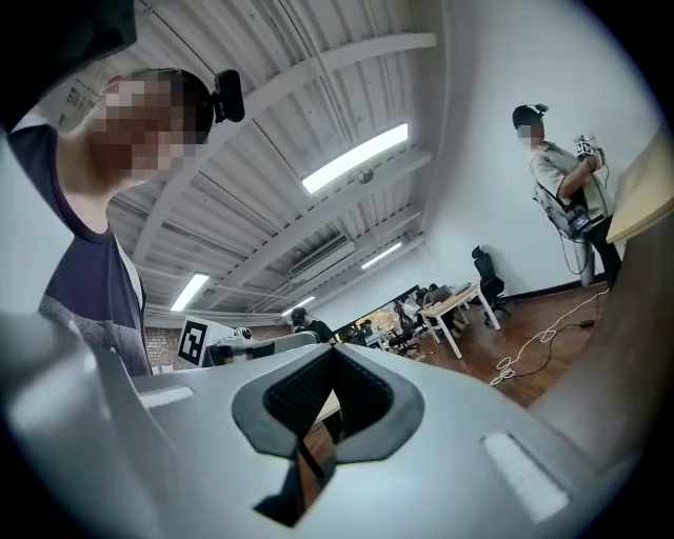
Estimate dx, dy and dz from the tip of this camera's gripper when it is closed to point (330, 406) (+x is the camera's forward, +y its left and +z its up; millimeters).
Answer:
(674, 32, -804)

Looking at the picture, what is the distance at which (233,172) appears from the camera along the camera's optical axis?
1.369 m

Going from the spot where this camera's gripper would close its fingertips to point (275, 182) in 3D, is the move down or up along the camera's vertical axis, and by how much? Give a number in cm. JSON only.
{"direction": "up", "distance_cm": 108.0}

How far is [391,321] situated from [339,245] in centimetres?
279.2

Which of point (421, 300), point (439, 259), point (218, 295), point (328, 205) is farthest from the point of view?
point (439, 259)

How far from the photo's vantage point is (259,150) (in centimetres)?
132.3

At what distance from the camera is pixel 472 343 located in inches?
67.80

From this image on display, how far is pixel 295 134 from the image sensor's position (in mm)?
1346

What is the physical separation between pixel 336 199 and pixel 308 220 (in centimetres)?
53.5

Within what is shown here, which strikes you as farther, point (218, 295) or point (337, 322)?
point (337, 322)

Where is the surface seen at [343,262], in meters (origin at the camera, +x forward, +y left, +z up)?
(4.282, -0.197, 0.106)

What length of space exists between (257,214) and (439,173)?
2922 mm

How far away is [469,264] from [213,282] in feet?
17.100

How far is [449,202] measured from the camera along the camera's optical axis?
2385 millimetres

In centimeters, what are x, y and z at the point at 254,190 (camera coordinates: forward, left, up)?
(167.7, 98.9, 92.2)

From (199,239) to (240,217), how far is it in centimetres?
68.5

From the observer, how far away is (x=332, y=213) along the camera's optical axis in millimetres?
2245

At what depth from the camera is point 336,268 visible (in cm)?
438.1

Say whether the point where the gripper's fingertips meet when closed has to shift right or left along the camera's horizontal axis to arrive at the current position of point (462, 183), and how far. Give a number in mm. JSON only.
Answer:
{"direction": "right", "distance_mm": 1888}

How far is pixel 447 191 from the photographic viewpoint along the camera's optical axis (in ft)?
7.410

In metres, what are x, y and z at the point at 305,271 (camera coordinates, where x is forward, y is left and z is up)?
(3.199, 0.627, -0.093)

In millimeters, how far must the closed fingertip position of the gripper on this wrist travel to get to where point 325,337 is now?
1778

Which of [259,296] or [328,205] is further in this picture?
[259,296]

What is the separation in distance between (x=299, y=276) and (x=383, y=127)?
2.956 metres

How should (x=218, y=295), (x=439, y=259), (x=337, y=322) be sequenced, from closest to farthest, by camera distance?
(x=218, y=295) → (x=439, y=259) → (x=337, y=322)

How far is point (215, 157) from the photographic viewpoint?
3.755 ft

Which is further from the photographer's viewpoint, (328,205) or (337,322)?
(337,322)
